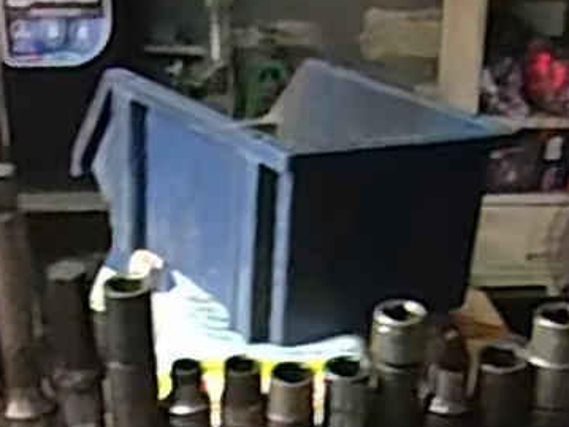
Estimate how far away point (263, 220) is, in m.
0.696
